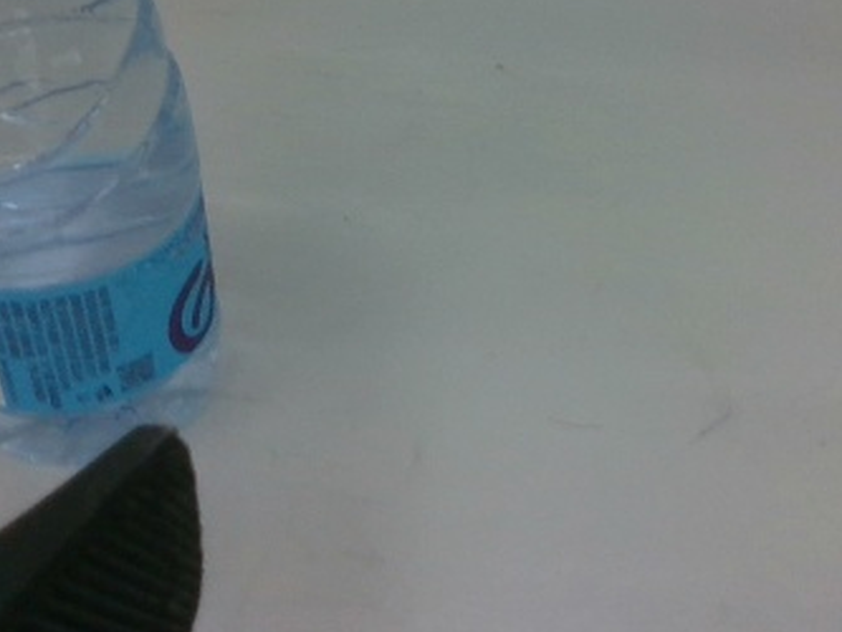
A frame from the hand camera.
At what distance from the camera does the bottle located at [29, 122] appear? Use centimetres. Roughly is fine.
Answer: Close to 22 centimeters.
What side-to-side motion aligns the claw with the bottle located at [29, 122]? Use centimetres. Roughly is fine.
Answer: About 9 centimeters left.
